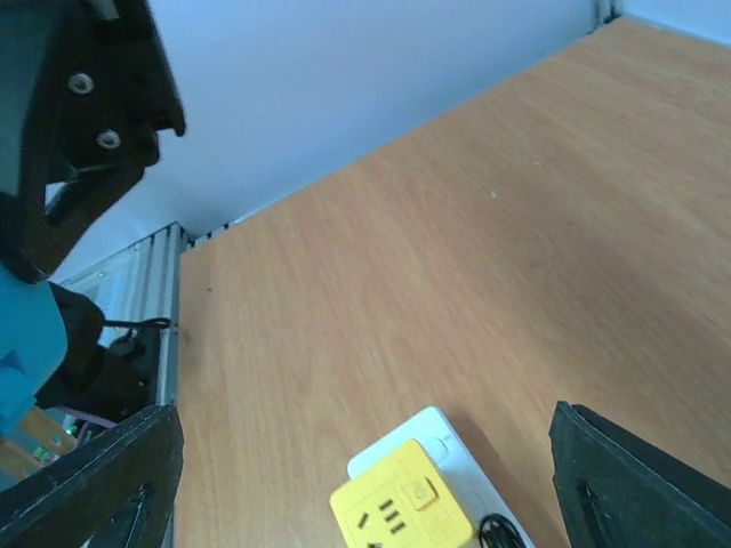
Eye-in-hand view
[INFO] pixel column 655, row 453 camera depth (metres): 0.068
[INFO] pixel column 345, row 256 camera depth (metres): 0.507
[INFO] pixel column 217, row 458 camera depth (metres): 0.398
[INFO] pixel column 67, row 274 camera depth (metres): 0.714
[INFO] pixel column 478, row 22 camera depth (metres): 0.627
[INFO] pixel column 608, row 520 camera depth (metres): 0.077
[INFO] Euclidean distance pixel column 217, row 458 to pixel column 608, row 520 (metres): 0.384
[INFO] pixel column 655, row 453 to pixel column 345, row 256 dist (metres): 0.445
